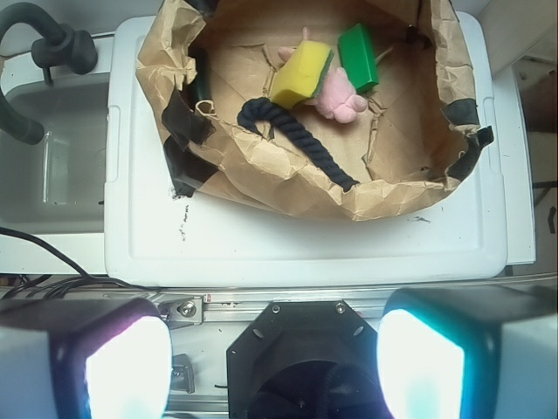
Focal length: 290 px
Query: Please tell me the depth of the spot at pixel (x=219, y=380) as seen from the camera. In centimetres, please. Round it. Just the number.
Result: 29
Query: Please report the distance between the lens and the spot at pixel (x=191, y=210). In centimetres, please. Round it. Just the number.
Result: 30
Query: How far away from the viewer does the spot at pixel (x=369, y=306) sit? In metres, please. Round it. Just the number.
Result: 0.28
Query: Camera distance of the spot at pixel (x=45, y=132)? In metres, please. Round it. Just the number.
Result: 0.32
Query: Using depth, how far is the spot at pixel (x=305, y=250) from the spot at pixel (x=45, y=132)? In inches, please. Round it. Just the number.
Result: 13
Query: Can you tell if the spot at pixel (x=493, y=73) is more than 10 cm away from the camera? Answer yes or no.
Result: yes
